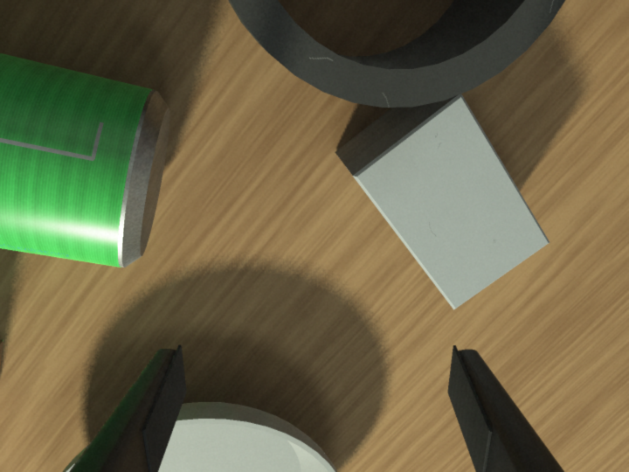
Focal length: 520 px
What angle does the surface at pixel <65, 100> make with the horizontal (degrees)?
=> 54
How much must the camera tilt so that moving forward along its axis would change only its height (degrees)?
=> 24
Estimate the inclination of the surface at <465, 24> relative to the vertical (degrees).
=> 0
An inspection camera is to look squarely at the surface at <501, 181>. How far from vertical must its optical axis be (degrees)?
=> 0
